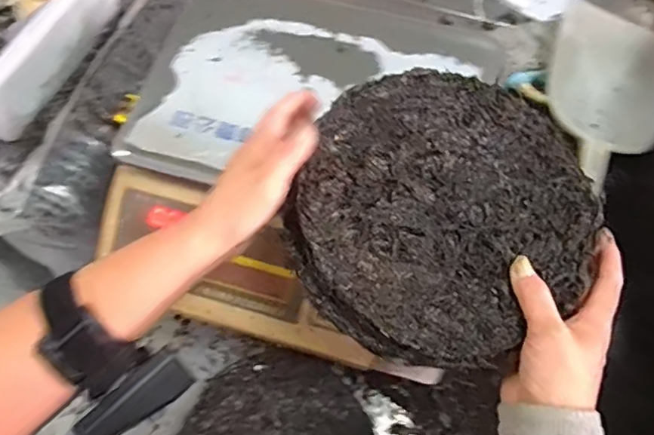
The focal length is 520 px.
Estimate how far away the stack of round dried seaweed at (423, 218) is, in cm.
36.2
